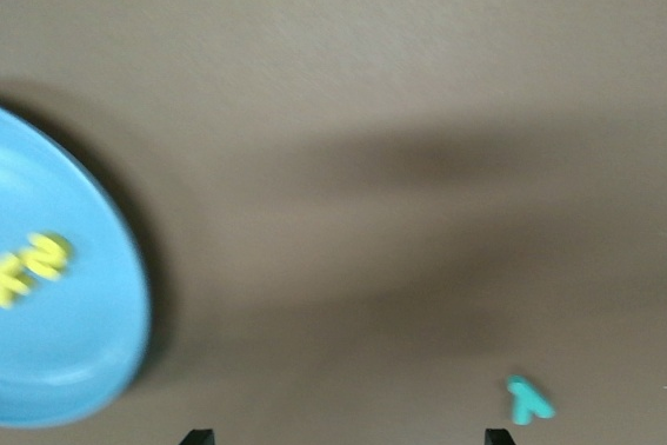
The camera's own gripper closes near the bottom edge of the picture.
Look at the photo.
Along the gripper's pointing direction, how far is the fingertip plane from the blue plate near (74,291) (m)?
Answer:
Around 0.100 m forward.
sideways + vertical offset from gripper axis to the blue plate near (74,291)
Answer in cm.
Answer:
Move the gripper 16.6 cm to the left and 3.9 cm up.
